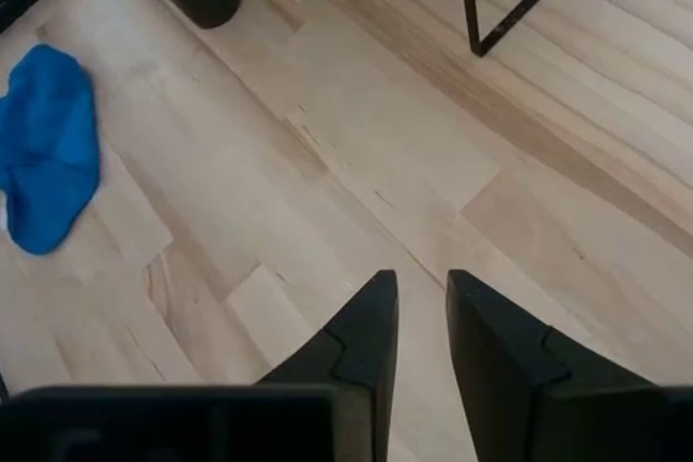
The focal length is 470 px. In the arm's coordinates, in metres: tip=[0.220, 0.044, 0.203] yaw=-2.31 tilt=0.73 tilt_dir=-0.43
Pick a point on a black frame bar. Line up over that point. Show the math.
Black frame bar: pixel (481, 46)
Going straight down, the gripper lands at: (491, 341)
Offset right in the image ≈ 0.009 m (measured parallel to the ground, though from here the point appears left of the landing spot)
Offset up in the image ≈ 0.238 m
Image right, in the arm's axes = (cos(yaw), sin(yaw)) = (cos(-2.31), sin(-2.31)) = (-0.674, -0.739)
Image up, in the arm's axes = (-sin(yaw), cos(yaw)) = (0.739, -0.674)
Move = offset right × image right + offset up × image up = 0.009 × (-0.674, -0.739) + 0.238 × (0.739, -0.674) = (0.170, -0.167) m
New position = tip + move = (0.220, 0.044) + (0.170, -0.167) = (0.390, -0.123) m
Distance to move = √(0.170² + (-0.167)²) = 0.238 m
Lined up to begin with (within 0.02 m)? 0.238 ≥ 0.02, so no
